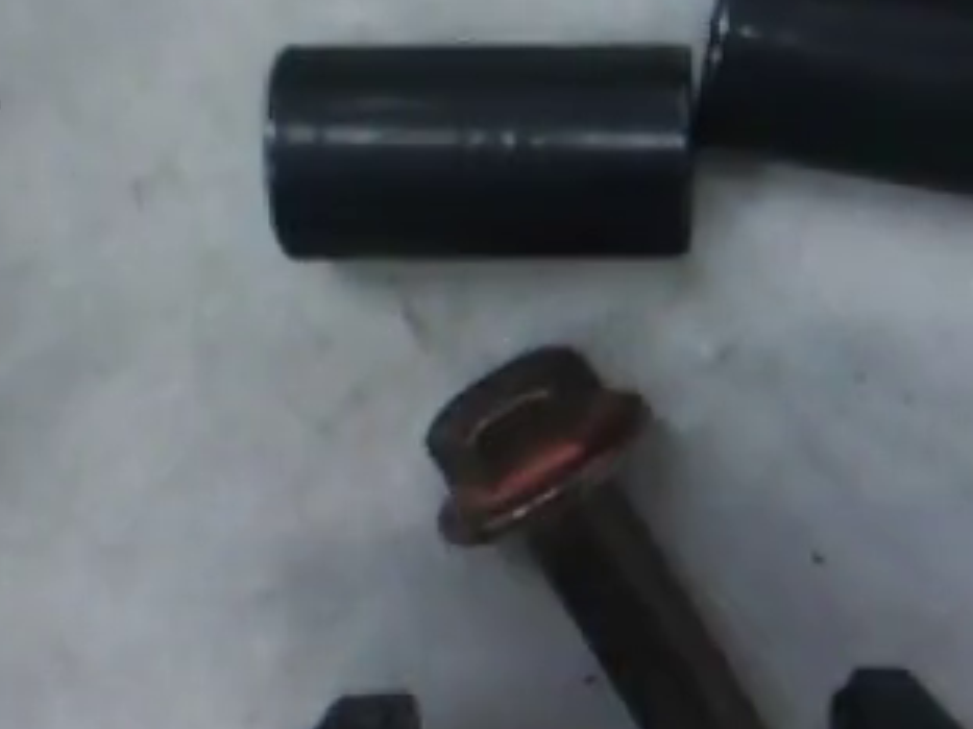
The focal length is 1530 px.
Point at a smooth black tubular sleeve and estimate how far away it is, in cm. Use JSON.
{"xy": [452, 151], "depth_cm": 11.1}
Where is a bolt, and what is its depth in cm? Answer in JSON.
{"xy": [527, 448], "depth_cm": 11.8}
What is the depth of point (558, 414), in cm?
11.9
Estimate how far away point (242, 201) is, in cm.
12.8
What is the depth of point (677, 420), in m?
0.13
